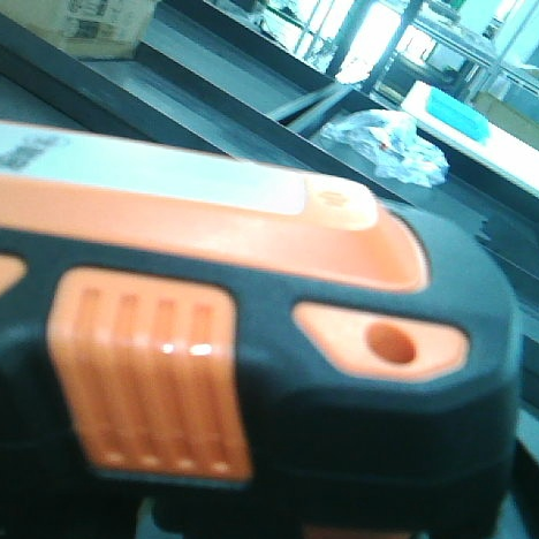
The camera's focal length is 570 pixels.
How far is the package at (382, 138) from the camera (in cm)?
145.8
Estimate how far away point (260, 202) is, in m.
0.081
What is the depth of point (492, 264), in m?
0.078
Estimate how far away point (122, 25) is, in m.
0.921
